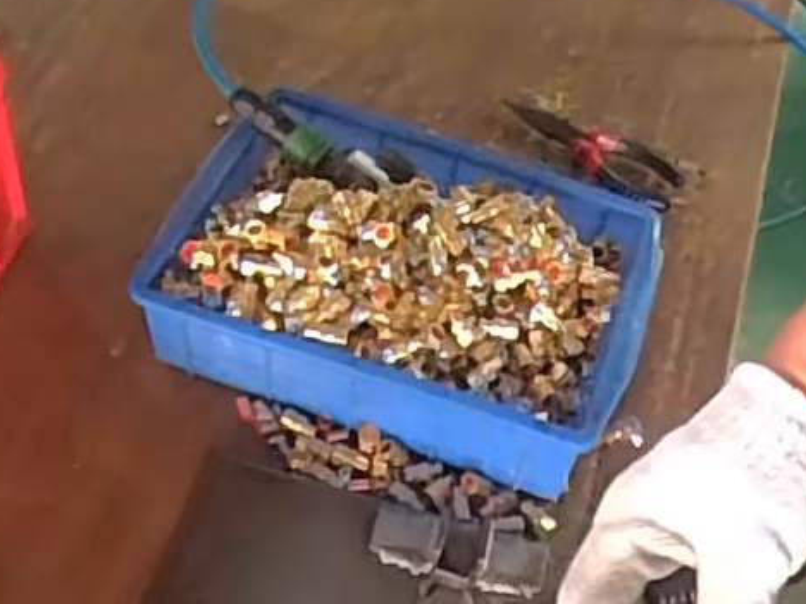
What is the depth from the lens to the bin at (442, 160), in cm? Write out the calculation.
Edges: (175, 202), (637, 366)
True size across the line of sight ≈ 31.8 cm
Size in the image = √((637 - 175)² + (366 - 202)²) = 490 px
Focal length ≈ 1040 px
Distance from the camera = focal length × true size / size in the image = 1040 × 31.8 / 490 = 67.5 cm
